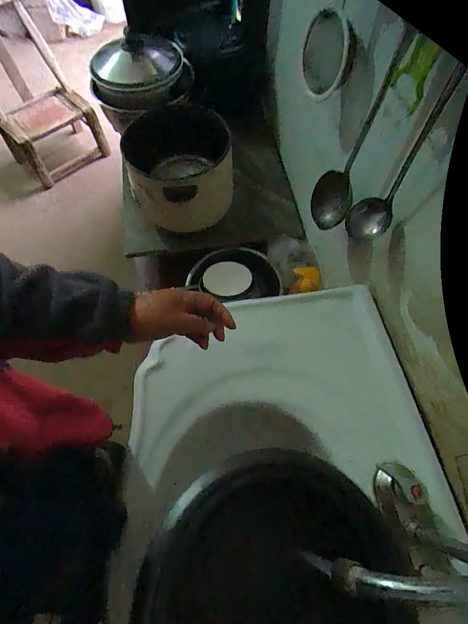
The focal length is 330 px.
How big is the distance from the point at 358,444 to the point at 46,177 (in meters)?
1.970

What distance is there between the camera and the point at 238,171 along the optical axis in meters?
1.012

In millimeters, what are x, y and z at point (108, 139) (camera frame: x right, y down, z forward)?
(-695, -956, 1811)

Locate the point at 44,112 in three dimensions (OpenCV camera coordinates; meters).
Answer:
(-1.041, -1.093, 1.795)

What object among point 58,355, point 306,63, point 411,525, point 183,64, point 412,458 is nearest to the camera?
point 58,355

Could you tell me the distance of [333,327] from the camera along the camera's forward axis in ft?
1.851

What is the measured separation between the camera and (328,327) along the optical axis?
56.5 cm

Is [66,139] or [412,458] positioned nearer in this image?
[412,458]

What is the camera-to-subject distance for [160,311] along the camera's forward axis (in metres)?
0.382

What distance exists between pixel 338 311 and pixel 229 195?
499 mm

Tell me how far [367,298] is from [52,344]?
491 millimetres

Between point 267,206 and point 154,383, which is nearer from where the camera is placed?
point 154,383

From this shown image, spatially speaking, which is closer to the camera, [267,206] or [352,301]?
[352,301]

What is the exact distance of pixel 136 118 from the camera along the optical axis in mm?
924

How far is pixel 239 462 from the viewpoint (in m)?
0.363

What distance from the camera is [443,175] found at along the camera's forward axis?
410 mm

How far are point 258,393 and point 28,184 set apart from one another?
2.095 metres

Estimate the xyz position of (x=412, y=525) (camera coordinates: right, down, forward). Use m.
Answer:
(0.233, 0.279, 0.426)

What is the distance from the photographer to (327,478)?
367 mm

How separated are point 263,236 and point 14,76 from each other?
6.293ft

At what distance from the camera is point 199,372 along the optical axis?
549mm

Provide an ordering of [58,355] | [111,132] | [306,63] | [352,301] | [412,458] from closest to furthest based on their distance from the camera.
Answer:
[58,355], [412,458], [352,301], [306,63], [111,132]

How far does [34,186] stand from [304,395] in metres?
2.036
